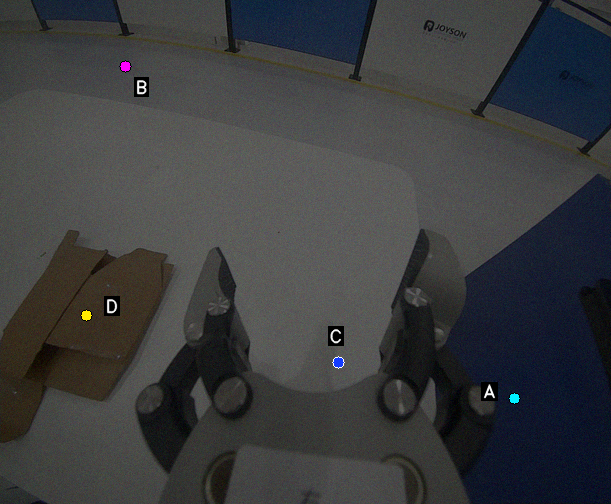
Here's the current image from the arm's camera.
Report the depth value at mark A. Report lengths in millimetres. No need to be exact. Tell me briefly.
Approximately 247 mm.
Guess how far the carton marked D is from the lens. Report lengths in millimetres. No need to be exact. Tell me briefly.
About 230 mm.
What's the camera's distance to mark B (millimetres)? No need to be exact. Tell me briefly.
2068 mm, roughly.
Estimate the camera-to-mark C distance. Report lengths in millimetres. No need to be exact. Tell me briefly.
About 255 mm.
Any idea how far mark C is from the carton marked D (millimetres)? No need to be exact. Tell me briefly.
They're about 284 mm apart.
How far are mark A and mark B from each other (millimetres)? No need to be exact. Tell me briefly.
Close to 3370 mm.
